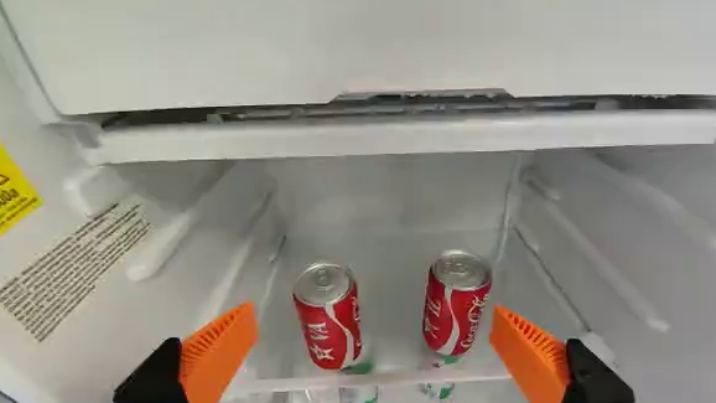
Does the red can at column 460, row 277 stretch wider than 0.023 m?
Yep
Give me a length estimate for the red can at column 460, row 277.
0.111 m
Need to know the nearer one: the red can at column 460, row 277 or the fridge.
The fridge
